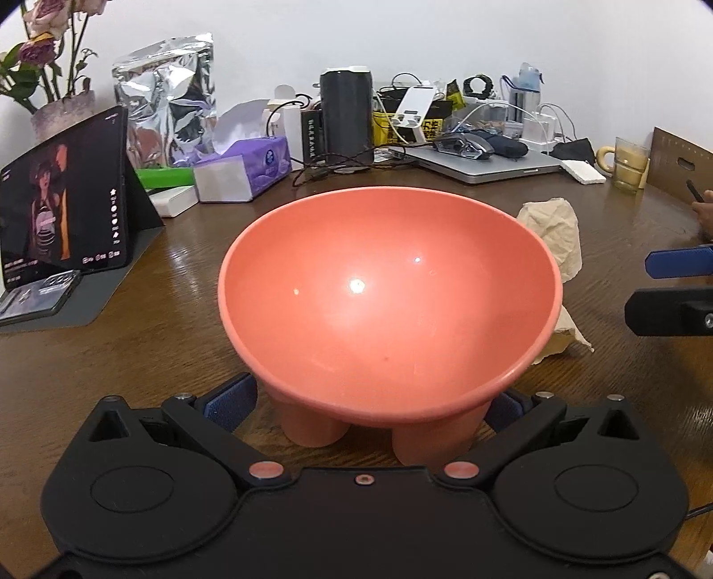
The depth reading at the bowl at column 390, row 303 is 6.9 in.
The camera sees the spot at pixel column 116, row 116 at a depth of 10.7 in.
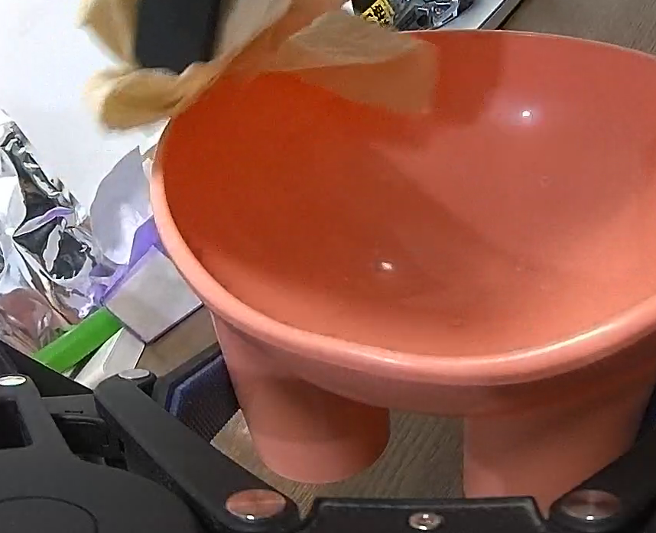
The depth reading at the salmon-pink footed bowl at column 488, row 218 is 6.9 in.
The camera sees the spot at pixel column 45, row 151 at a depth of 26.0 in.
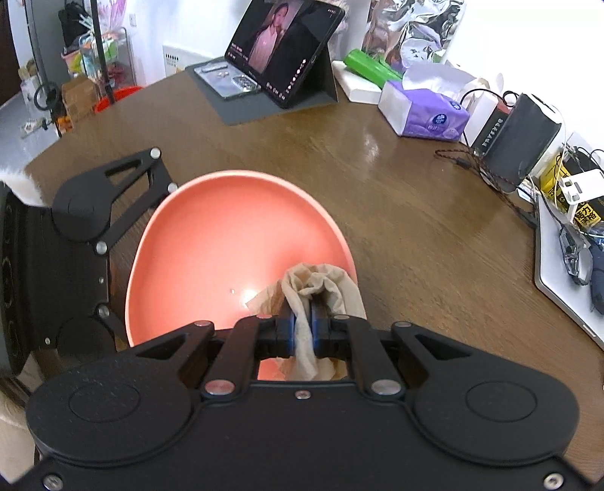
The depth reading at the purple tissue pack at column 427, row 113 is 15.8 in.
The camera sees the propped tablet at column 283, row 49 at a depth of 16.3 in.
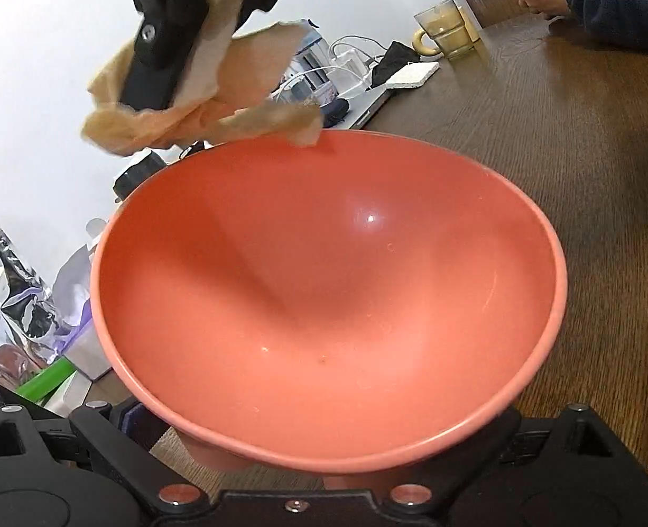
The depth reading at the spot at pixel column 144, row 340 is 4.5 in.
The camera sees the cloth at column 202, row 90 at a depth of 4.3 in.
